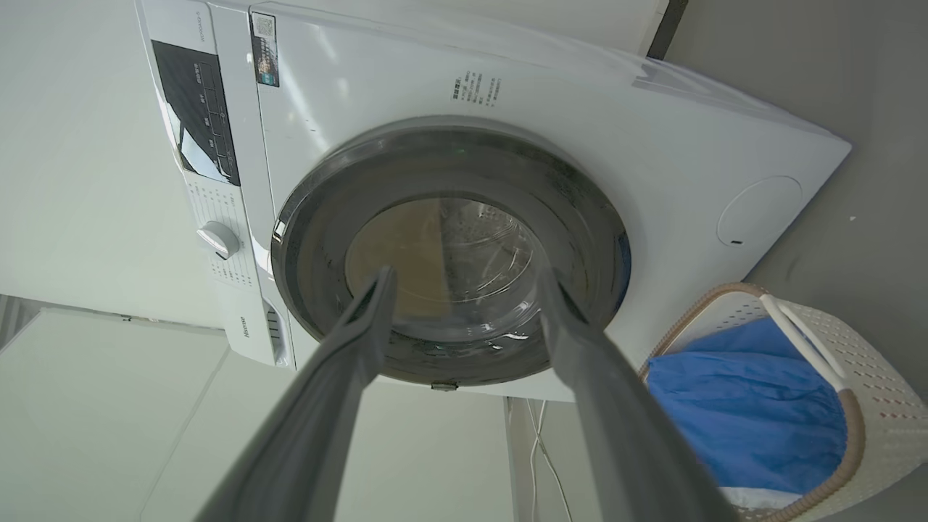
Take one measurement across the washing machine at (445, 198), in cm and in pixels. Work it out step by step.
Real size ≈ 82.8 cm
Opposite edges: (176, 162), (773, 242)
Apparent size = √((773 - 176)² + (242 - 162)²) = 602 px
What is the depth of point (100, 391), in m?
1.153
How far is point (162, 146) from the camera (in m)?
0.994
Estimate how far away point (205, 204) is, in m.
0.480
